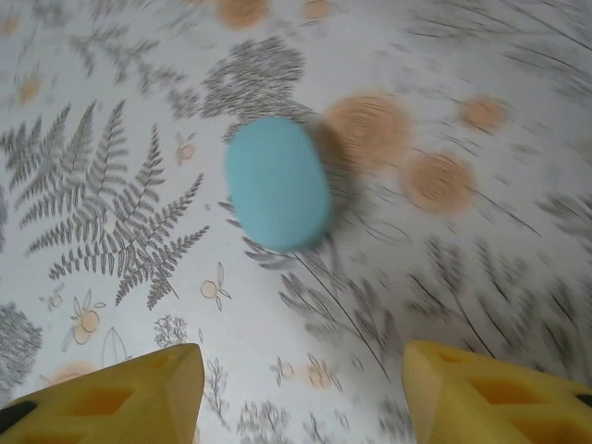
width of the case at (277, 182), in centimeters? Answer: The case at (277, 182): about 4.1 cm.
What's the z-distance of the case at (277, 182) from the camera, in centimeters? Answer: 14.9 cm from the camera.
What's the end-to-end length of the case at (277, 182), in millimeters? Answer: Roughly 59 mm at its longest.
